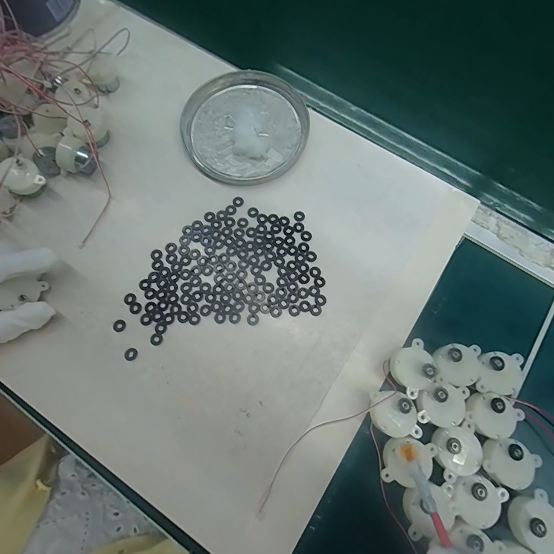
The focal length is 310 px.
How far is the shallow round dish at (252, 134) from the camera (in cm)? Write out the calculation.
Edges: (179, 127), (309, 127)
True size ≈ 13.7 cm
Apparent size = 309 − 179 = 130 px
Distance from the camera = focal length × true size / apparent size = 310 × 13.7 / 130 = 32.7 cm
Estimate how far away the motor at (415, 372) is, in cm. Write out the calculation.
Edges: (397, 350), (429, 385)
True size ≈ 3.9 cm
Apparent size = √((429 − 397)² + (385 − 350)²) = 47 px
Distance from the camera = focal length × true size / apparent size = 310 × 3.9 / 47 = 25.7 cm
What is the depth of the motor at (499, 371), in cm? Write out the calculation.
Edges: (479, 376), (523, 376)
True size ≈ 3.6 cm
Apparent size = 523 − 479 = 44 px
Distance from the camera = focal length × true size / apparent size = 310 × 3.6 / 44 = 25.4 cm
